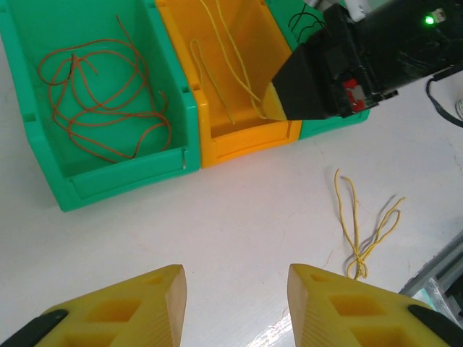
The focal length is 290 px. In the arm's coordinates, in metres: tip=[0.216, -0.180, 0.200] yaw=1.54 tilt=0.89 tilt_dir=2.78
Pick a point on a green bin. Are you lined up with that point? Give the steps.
Green bin: pixel (108, 184)
Where the gripper would land if lowered vertically: (162, 284)
Error right in the image ~ -0.053 m
Error up in the image ~ 0.075 m
Image right, in the arm's axes = (cos(yaw), sin(yaw)) = (cos(1.54), sin(1.54)) = (0.031, 1.000)
Image up, in the arm's axes = (-sin(yaw), cos(yaw)) = (-1.000, 0.031)
Move = error right * image right + error up * image up = -0.053 * (0.031, 1.000) + 0.075 * (-1.000, 0.031) = (-0.077, -0.051) m
Target = tip + move = (0.216, -0.180) + (-0.077, -0.051) = (0.139, -0.231) m
Distance to move = sqrt((-0.077)**2 + (-0.051)**2) = 0.092 m
Lined up (within 0.02 m)? 0.092 >= 0.02, so no
